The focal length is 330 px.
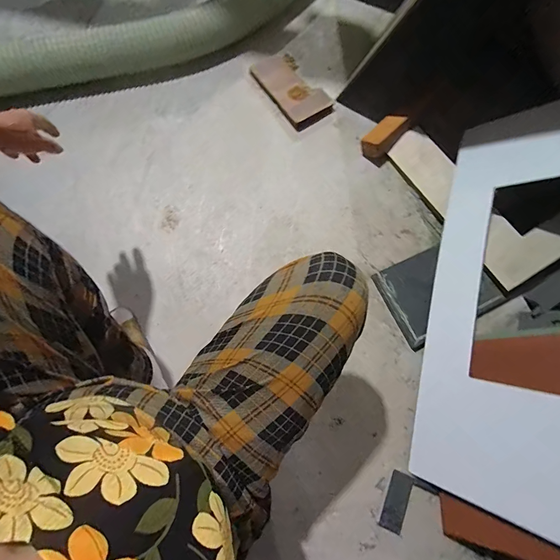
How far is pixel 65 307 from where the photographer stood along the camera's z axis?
1.400 ft

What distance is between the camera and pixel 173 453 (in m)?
0.30

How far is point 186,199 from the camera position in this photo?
2.636 feet

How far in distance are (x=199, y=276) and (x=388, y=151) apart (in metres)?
0.56

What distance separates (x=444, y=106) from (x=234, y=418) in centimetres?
85.7

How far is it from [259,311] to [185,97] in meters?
0.73

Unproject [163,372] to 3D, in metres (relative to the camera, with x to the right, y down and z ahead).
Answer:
(-0.225, 0.178, 0.644)

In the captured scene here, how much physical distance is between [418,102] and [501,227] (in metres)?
0.37

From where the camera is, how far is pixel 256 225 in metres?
0.80

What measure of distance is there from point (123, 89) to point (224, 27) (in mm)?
302

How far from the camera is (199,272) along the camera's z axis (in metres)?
0.76

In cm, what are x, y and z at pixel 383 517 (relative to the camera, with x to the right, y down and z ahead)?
(19.9, 45.8, 64.3)

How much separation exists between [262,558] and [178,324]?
46.4 cm

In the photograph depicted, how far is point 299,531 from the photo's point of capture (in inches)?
24.89

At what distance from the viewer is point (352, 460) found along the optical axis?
677 millimetres

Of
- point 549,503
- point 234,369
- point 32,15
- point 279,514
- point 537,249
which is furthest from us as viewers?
point 32,15

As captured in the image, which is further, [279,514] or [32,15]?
[32,15]

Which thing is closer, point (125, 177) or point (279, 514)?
point (279, 514)

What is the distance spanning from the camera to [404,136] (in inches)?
32.39

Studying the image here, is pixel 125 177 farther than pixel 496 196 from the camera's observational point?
Yes

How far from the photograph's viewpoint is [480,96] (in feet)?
2.54

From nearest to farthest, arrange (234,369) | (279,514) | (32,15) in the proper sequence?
(234,369) → (279,514) → (32,15)

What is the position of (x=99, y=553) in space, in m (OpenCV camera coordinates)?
(-0.112, 0.169, 0.207)
